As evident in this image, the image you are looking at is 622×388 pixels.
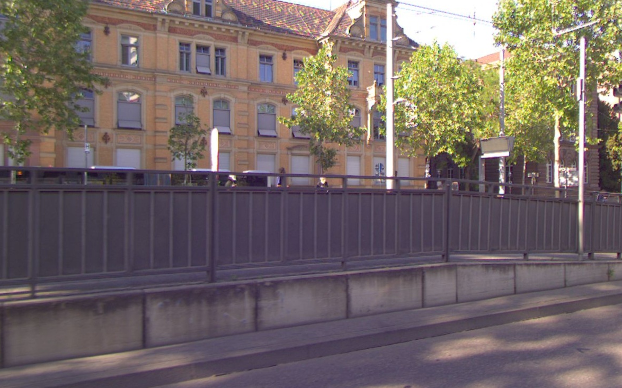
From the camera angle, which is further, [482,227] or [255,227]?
[482,227]

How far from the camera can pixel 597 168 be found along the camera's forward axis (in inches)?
2481

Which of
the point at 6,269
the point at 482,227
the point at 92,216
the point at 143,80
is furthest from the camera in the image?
the point at 143,80

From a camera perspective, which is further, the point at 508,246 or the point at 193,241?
the point at 508,246

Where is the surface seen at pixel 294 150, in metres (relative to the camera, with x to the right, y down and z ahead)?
(-1.46, -3.62, 45.18)

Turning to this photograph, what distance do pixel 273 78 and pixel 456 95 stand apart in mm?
17322

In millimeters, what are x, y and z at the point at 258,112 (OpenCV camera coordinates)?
(-4380, -6592, 43691)

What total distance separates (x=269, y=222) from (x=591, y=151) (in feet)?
218

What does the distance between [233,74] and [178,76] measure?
4.50 m

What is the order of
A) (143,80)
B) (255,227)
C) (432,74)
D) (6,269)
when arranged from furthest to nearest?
(143,80) > (432,74) > (255,227) > (6,269)

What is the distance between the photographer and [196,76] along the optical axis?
40551mm

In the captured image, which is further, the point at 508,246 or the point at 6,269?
the point at 508,246

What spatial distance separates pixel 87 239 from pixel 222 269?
4.41 feet

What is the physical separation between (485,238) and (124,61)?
37124mm

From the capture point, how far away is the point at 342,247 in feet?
17.9

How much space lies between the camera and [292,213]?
17.0 feet

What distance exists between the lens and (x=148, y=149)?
3911cm

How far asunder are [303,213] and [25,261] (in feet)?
8.00

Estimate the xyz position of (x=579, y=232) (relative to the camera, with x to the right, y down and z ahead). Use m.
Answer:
(3.86, 0.53, 7.43)

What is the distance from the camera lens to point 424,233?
5996mm

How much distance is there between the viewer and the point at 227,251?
480cm

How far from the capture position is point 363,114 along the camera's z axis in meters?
46.2

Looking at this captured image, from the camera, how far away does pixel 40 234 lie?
4.06 metres
